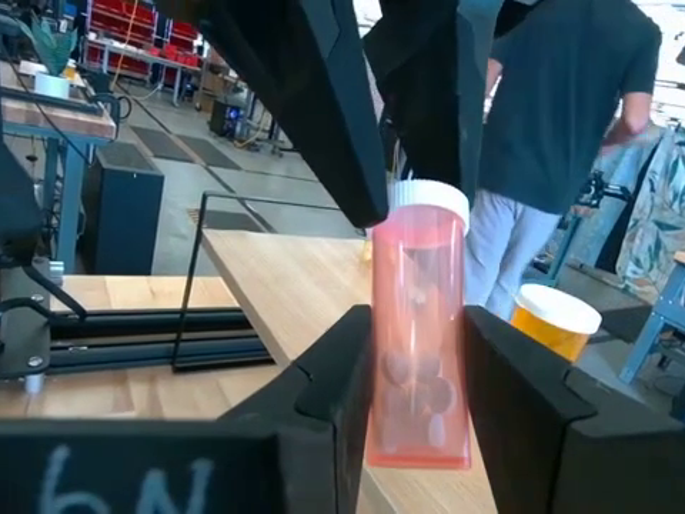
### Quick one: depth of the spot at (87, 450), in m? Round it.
Approximately 0.04 metres.

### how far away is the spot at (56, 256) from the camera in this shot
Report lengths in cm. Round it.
Depth: 151 centimetres.

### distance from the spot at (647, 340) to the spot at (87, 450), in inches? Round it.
~123 inches

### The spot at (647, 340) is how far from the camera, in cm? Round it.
255 centimetres.

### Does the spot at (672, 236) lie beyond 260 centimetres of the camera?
Yes.

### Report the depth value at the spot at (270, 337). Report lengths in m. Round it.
That's 0.28 metres.

